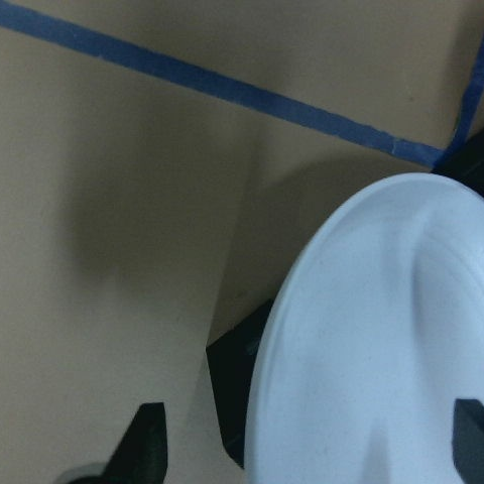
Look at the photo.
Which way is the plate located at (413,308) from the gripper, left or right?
right

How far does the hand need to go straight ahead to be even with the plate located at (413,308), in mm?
51

